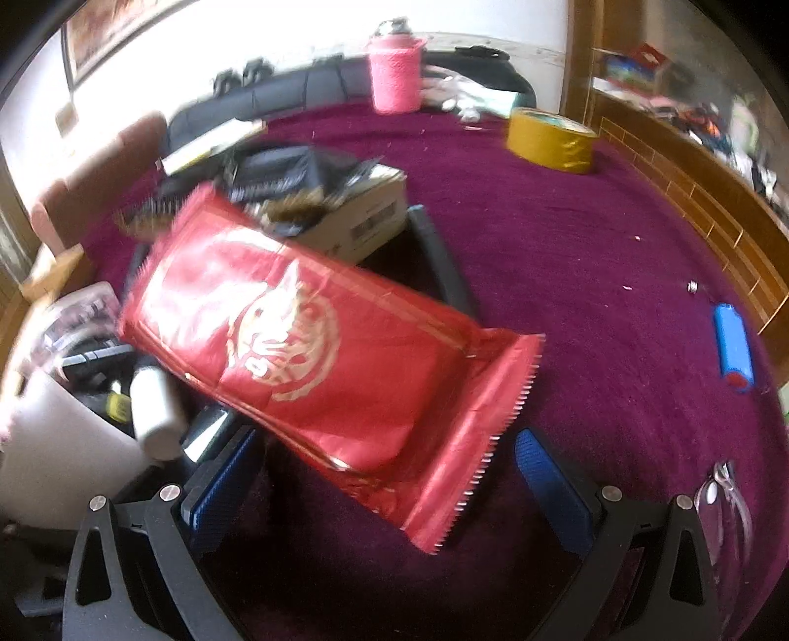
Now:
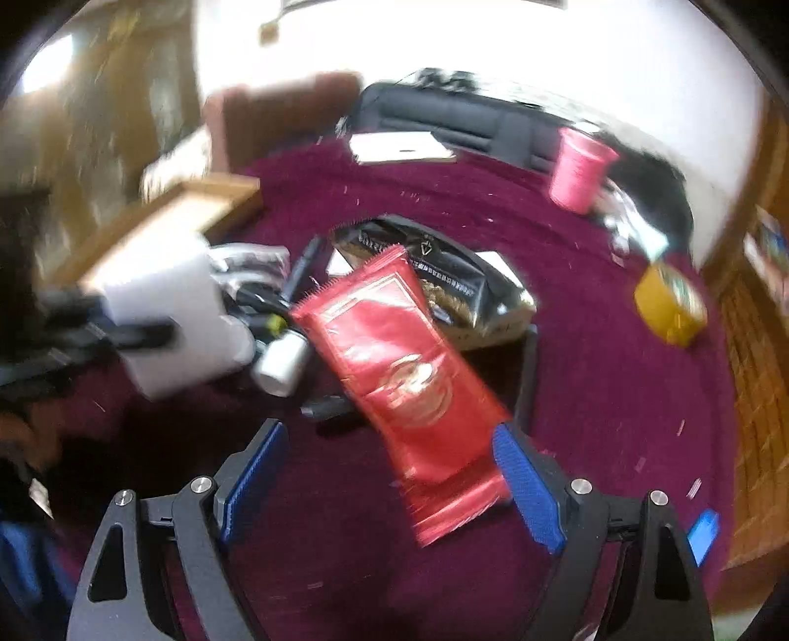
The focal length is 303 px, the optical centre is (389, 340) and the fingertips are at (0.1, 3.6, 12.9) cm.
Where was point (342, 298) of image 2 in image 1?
[154, 277]
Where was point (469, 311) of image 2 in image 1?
[308, 192]
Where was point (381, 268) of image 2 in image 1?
[187, 219]
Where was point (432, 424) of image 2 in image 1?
[328, 373]
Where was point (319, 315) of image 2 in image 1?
[138, 317]
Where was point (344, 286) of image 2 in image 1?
[153, 265]
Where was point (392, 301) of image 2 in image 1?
[204, 242]
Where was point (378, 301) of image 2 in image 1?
[189, 252]
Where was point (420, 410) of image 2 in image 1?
[299, 361]
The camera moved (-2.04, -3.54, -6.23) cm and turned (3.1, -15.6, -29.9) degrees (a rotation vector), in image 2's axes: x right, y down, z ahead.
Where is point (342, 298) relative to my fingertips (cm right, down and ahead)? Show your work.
Match in image 1: (154, 277)
Lens distortion: too large to triangulate
Depth by eye ≈ 18.7 cm
Right of the camera = (x - centre x) × depth / focal length = (342 - 389) × 18.7 / 303 = -2.9 cm
Down from the camera = (y - centre y) × depth / focal length = (298 - 340) × 18.7 / 303 = -2.6 cm
Offset = (right, down, depth) - fingertips = (-2.9, -2.6, 18.7) - (0.1, 3.6, 12.9) = (-3.0, -6.2, 5.8) cm
Between the fingers? no
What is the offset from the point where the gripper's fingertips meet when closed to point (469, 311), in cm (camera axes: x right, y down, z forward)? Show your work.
Match in image 1: (308, 192)
Lens distortion: too large to triangulate
Depth by eye ≈ 17.2 cm
Right of the camera ≈ 4.7 cm
Down from the camera ≈ -1.7 cm
Offset = (right, down, depth) - fingertips = (4.7, -1.7, 17.2) - (0.1, 3.6, 12.9) = (4.6, -5.3, 4.3) cm
Between the fingers? no
